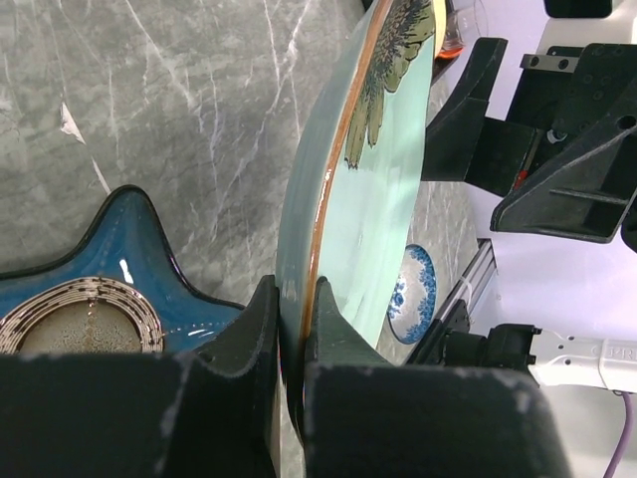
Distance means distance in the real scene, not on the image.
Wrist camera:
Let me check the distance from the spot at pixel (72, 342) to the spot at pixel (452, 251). Approximately 59.9 centimeters
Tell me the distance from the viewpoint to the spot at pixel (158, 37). Approximately 29.3 centimeters
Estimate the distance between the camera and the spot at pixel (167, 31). Approximately 29.9 centimeters
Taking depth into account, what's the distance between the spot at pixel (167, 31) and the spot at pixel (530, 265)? Approximately 79.2 centimeters
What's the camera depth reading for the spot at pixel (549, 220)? Approximately 20.7 centimeters
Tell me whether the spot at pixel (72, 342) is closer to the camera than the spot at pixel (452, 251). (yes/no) Yes
